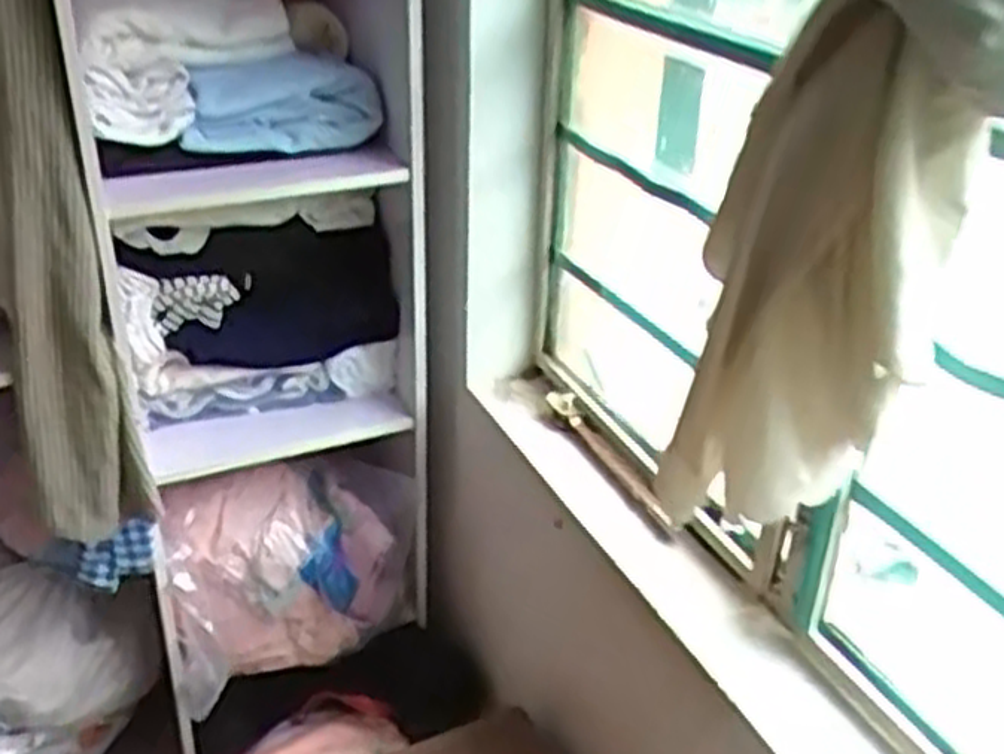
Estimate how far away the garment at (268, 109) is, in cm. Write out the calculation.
Endpoints: (195, 104), (382, 104)
Real span ≈ 25.2 cm
Apparent span = 382 - 195 = 187 px
Focal length ≈ 1050 px
Distance from the camera = focal length * real span / apparent span = 1050 * 25.2 / 187 = 141.5 cm
